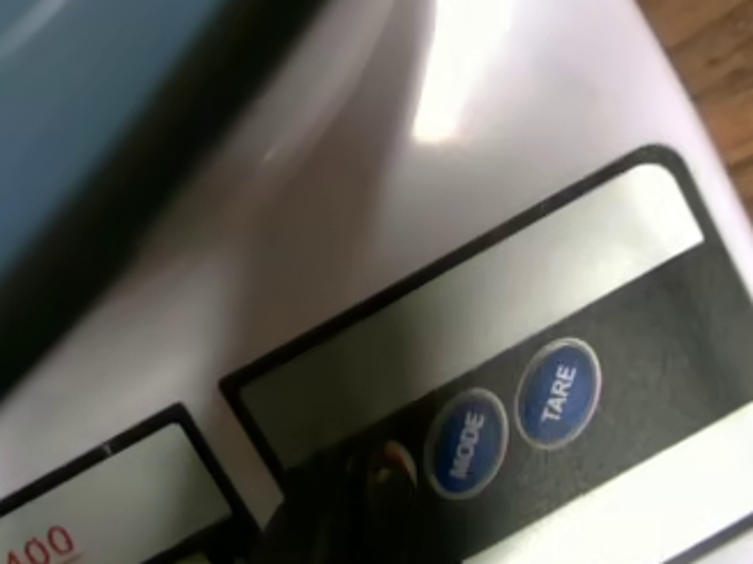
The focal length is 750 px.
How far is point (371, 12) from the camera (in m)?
0.098
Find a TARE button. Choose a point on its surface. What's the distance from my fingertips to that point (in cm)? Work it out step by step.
Where the fingertips would meet: pixel (357, 485), depth ≈ 9.5 cm
TARE button: pixel (558, 392), depth ≈ 10.2 cm
Forward = object depth - fingertip depth = 10.2 - 9.5 = 0.7 cm
Right of the fingertips ≈ 2.7 cm
Down from the fingertips ≈ -1.0 cm
Straight-line distance = √(forward² + right² + down²) = √(0.7² + 2.7² + (-1.0)²) = 3.0 cm
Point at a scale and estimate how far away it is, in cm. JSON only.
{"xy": [450, 272], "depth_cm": 9.9}
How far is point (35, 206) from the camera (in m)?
0.106
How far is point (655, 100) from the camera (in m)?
0.099
